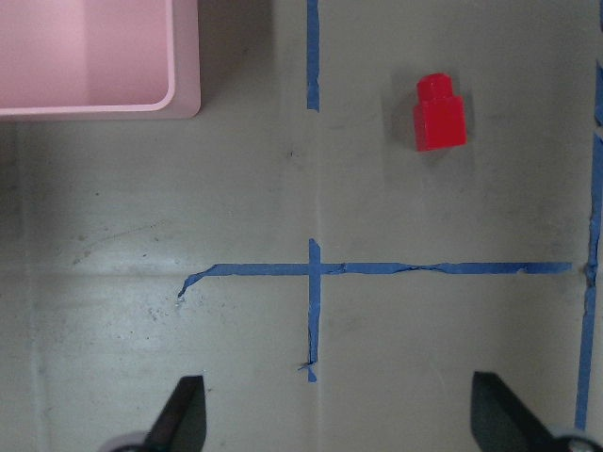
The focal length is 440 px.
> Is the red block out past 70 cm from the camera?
No
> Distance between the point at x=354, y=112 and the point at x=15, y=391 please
39.1 cm
